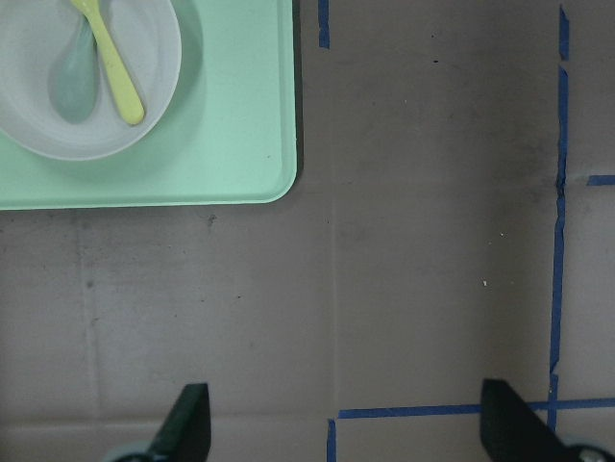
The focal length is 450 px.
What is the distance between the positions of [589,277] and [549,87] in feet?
0.656

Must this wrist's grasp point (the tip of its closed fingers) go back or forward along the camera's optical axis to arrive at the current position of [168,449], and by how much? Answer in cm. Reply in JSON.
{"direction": "back", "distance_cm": 5.0}

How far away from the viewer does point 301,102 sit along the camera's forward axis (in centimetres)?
43.8

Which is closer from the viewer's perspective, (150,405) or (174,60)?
(174,60)

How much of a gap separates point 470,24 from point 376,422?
1.358 ft

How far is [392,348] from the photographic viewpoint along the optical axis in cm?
46.5

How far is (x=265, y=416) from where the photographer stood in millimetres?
467

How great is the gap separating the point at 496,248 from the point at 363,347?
0.558 ft

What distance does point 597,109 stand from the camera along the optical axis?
0.447 meters

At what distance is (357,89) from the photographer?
439mm

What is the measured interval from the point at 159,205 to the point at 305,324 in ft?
0.616

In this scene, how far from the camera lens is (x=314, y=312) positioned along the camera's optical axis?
459 millimetres

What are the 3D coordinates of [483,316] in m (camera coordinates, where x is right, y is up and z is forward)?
(0.181, -0.088, 0.464)

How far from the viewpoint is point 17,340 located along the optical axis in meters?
0.452

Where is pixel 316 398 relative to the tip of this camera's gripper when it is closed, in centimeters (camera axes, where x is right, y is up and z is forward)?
(-0.4, -11.8, 30.7)

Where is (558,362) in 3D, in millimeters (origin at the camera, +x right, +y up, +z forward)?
(264, -139, 472)

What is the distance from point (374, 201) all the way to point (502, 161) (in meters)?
0.135

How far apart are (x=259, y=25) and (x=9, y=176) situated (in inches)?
11.22

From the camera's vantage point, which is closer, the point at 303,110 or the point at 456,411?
the point at 303,110

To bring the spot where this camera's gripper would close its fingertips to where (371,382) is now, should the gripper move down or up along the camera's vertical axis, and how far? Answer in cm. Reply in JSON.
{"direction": "down", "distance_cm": 10.1}

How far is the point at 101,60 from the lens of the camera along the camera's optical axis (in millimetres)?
425

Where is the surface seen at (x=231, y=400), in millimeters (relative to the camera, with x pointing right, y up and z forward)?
(-82, -176, 465)

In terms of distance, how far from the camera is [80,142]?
0.433m

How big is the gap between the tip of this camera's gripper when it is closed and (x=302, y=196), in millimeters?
302

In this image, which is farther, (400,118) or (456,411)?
(456,411)
